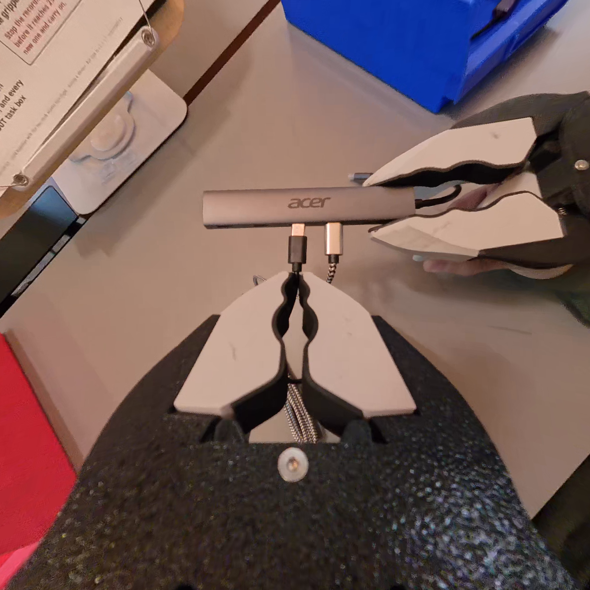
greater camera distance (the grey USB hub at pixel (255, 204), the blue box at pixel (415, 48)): blue box
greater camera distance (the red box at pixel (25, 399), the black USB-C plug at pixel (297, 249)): red box
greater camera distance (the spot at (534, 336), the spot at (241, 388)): spot at (534, 336)
